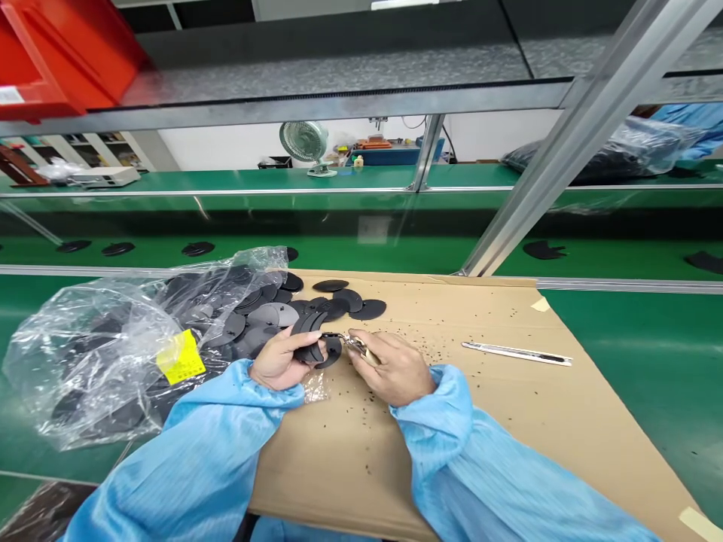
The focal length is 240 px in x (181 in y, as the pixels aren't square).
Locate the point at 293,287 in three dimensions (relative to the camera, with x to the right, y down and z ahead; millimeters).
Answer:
(-143, 44, 470)

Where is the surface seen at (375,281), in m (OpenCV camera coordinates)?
(0.025, 0.030, 0.520)

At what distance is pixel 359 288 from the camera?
496mm

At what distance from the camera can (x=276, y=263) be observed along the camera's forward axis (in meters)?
0.512

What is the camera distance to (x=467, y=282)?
0.514m

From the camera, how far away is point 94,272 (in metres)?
0.360

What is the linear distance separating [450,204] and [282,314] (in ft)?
3.024

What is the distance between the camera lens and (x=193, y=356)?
302mm

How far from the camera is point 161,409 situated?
266 millimetres

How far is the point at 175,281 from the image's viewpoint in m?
0.426

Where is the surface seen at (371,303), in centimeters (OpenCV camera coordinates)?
(1.5, 8.3, 45.8)

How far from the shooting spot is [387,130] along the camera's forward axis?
6.614 ft

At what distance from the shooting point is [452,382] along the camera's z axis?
0.273 m
